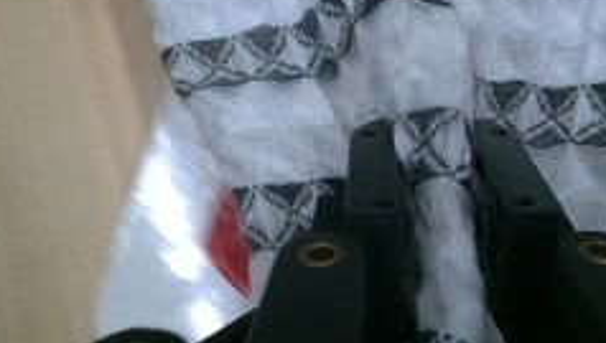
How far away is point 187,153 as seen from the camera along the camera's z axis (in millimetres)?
127

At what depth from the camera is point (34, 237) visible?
5.23 inches

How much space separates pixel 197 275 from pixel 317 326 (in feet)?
0.24

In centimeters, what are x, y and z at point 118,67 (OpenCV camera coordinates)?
(-4.5, -2.6, 14.3)

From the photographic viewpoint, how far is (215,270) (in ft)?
0.40

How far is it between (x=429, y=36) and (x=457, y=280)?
1.90 inches

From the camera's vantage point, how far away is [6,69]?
0.478ft

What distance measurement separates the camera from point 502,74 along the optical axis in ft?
0.40

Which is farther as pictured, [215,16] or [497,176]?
[215,16]

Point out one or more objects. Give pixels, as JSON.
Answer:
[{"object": "patterned cloth", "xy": [444, 11]}]

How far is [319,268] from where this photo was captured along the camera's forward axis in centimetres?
6.8

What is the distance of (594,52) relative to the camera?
120mm

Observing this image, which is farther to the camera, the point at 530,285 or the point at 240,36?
the point at 240,36

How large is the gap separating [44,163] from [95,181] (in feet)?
0.04

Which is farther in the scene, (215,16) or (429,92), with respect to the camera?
(215,16)

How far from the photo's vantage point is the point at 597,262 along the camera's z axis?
0.209 feet

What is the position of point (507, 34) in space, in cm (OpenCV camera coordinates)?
(4.9, -3.3, 12.5)

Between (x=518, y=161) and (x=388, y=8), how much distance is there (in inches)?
1.81
